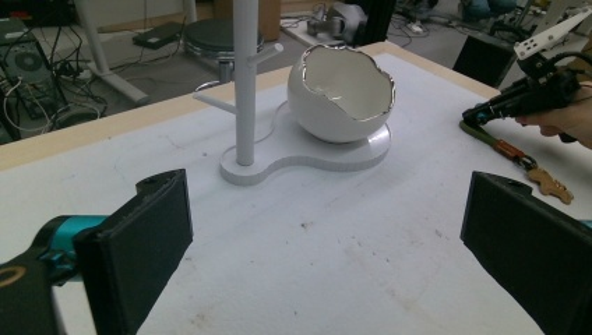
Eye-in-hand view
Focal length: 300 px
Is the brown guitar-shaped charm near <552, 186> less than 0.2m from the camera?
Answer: Nope.
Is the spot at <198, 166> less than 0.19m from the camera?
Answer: Nope.
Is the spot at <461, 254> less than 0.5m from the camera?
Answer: Yep.
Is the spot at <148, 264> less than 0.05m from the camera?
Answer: Nope.
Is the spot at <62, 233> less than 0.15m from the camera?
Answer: Yep.
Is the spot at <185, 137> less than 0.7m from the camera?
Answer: Yep.
